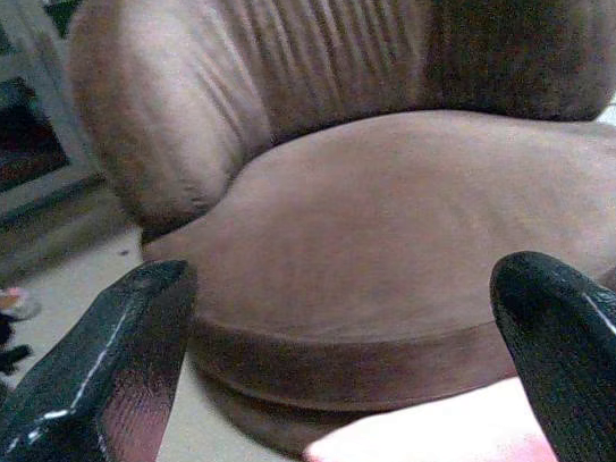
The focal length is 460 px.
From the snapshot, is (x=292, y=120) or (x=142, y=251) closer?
(x=142, y=251)

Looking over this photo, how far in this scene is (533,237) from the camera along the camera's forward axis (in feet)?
1.696

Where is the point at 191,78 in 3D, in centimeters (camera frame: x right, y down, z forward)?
(-16.9, -22.0, 67.0)

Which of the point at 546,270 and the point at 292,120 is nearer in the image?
the point at 546,270

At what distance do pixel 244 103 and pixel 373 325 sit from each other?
0.458 metres

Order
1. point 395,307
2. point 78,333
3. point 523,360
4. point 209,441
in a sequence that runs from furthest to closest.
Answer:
point 209,441
point 395,307
point 523,360
point 78,333

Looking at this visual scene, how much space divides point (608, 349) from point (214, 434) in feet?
2.674

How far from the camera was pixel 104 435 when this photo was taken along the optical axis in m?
0.060

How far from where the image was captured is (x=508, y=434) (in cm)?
49.3

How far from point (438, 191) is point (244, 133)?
356 mm

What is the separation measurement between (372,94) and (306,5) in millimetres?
194

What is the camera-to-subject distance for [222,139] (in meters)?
0.726

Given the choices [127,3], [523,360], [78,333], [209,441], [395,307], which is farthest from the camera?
[209,441]

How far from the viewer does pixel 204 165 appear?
0.660m

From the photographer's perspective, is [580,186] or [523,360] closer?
[523,360]

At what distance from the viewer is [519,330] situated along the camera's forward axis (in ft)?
0.295

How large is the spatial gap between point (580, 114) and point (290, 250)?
557mm

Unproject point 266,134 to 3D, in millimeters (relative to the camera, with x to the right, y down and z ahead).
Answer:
(-74, -171, 821)

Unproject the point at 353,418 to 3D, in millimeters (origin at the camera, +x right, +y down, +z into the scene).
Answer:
(57, 236, 580)

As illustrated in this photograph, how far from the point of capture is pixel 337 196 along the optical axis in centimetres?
60.1

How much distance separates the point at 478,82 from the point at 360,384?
0.585 meters

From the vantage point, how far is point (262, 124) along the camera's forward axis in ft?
2.656

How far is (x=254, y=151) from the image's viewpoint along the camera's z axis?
0.811 metres
